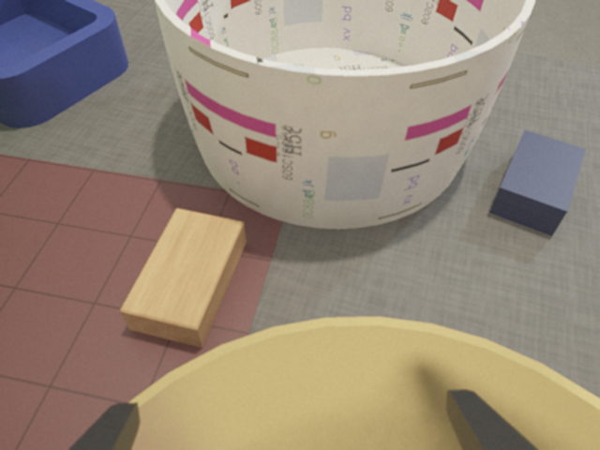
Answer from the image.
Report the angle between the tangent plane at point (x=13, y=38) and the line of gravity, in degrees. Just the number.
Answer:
90
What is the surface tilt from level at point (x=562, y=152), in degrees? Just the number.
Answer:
0
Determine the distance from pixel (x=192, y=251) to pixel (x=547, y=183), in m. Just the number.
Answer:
0.14
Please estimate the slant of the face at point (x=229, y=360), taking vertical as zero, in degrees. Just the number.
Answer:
58
